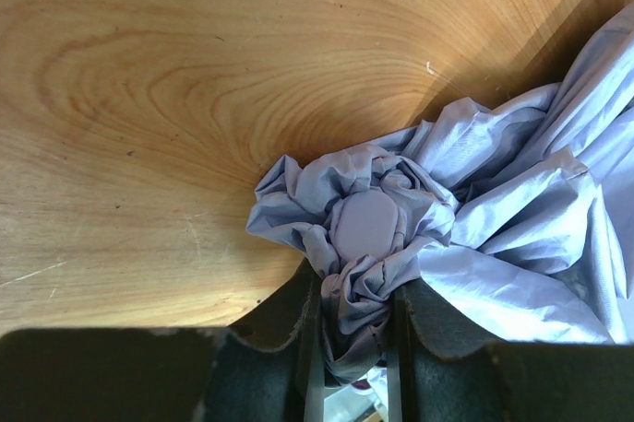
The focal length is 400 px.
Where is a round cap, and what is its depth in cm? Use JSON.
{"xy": [365, 224], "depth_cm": 11.3}
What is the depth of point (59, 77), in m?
0.064
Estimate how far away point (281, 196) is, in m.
0.114
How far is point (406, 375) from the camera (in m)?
0.086
